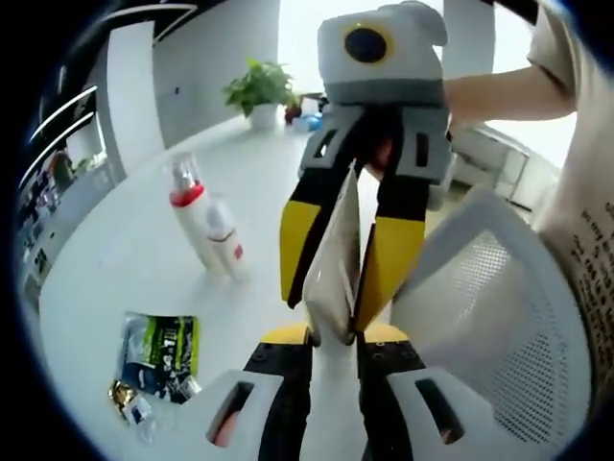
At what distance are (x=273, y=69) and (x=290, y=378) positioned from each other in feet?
3.44

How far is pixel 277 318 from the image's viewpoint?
0.705 feet

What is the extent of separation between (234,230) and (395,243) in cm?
17.9

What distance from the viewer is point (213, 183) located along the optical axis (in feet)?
1.46

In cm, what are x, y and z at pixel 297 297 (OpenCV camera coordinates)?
(-1.3, 2.8, 9.1)

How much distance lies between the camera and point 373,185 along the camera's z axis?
0.43 meters

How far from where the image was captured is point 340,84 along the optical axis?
0.338 feet

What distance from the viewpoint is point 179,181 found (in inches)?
6.50

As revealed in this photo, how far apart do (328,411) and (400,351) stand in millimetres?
137

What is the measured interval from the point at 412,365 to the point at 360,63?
15.1 cm

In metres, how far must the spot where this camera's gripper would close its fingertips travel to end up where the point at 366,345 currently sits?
0.05

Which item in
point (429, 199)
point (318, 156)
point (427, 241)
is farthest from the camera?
point (427, 241)

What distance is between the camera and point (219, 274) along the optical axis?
0.820ft

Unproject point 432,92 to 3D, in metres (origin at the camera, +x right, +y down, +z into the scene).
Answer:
(0.061, -0.084, 0.085)

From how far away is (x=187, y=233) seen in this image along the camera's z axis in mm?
197

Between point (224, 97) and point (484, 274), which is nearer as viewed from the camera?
point (484, 274)

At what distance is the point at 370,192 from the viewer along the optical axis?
16.04 inches

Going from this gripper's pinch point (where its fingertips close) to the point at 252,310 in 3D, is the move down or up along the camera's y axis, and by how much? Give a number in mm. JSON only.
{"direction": "down", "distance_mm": 38}

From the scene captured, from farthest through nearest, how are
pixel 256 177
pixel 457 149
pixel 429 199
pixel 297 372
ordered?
pixel 457 149 → pixel 256 177 → pixel 429 199 → pixel 297 372

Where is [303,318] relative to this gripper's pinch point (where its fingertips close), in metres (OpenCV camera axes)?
(-0.024, 0.042, 0.093)

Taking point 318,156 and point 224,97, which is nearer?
point 318,156

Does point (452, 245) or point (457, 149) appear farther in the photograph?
point (457, 149)

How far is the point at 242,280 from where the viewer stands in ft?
0.81

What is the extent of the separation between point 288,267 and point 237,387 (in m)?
0.06

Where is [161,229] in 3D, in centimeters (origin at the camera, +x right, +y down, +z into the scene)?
(-34.7, -1.6, 32.3)

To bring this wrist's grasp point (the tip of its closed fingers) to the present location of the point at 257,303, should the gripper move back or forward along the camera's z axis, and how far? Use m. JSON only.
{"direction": "forward", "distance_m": 0.103}

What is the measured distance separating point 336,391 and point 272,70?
107.4 centimetres
